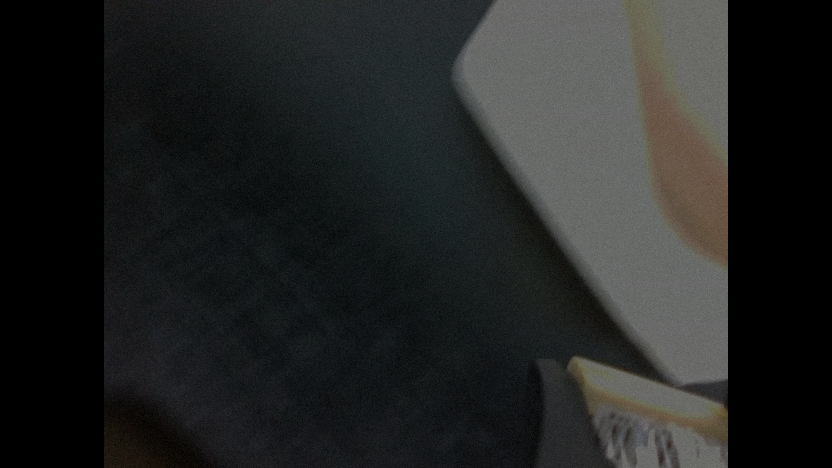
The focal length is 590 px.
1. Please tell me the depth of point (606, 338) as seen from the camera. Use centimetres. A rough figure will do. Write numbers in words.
Thirty centimetres.
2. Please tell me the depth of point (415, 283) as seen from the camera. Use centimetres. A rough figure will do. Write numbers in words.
Twenty-nine centimetres.
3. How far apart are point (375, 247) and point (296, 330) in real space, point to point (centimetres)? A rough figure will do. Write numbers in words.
Six centimetres.
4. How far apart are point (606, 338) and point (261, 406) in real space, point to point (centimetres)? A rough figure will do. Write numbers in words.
Seventeen centimetres.
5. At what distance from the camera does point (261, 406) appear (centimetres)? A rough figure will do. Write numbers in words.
Twenty-eight centimetres.
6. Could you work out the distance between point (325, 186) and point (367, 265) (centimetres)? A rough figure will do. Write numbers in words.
Four centimetres.
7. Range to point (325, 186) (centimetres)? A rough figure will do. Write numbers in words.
Thirty centimetres.
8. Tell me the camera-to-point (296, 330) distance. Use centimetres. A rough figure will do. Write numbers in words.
Twenty-nine centimetres.
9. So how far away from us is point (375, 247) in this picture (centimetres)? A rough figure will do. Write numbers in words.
Twenty-nine centimetres.
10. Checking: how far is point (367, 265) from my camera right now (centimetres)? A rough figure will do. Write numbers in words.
Twenty-nine centimetres.
